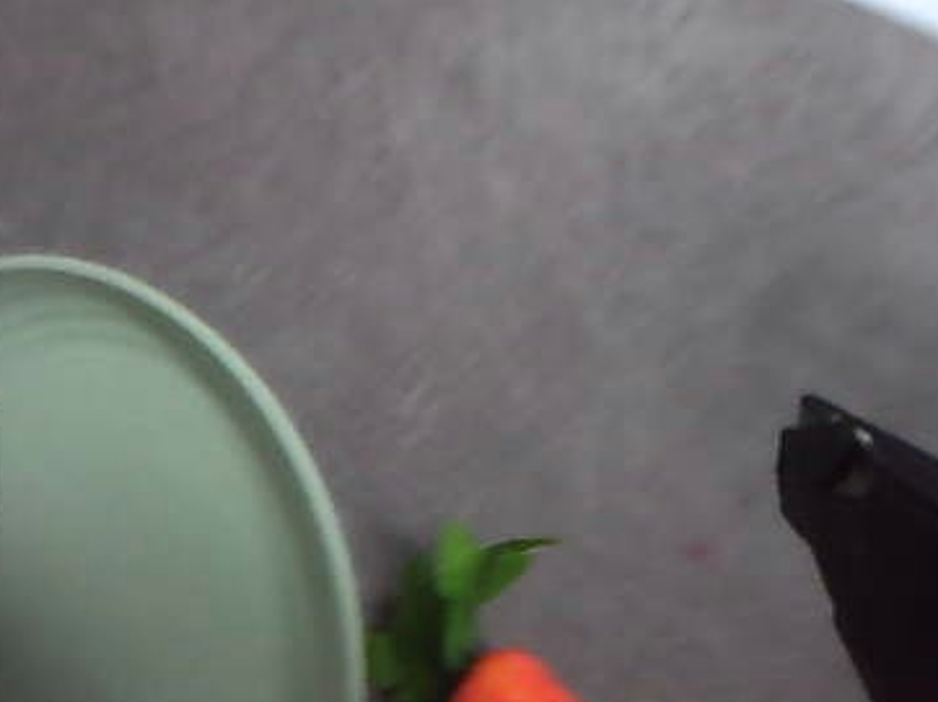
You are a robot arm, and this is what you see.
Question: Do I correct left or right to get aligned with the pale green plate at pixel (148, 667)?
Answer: left

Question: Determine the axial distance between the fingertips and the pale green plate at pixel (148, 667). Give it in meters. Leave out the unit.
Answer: 0.16

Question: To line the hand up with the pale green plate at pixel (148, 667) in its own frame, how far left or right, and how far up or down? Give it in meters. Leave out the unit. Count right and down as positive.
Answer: (-0.07, 0.17)

